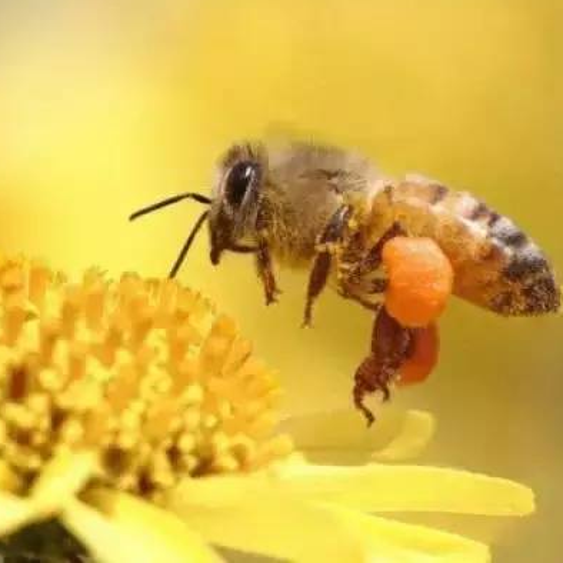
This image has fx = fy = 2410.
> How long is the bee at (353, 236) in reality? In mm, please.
15 millimetres
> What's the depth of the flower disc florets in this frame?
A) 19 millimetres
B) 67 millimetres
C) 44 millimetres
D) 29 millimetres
B) 67 millimetres
